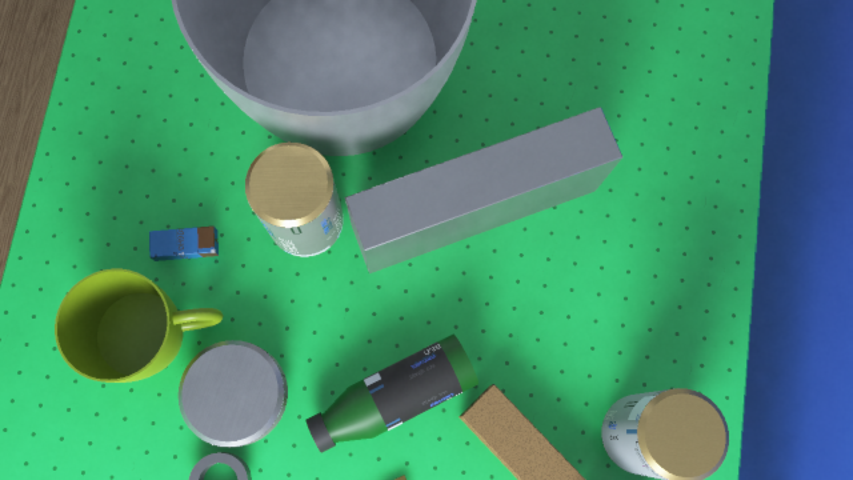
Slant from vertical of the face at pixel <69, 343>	3 degrees
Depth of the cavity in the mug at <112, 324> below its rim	70 millimeters
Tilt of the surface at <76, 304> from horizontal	87 degrees
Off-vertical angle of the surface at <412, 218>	90 degrees
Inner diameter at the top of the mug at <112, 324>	84 millimeters
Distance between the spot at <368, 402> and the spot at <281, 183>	186 millimeters
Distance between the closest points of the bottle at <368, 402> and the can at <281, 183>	115 millimeters
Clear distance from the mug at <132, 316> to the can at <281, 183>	73 millimeters
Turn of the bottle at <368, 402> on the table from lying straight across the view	27 degrees
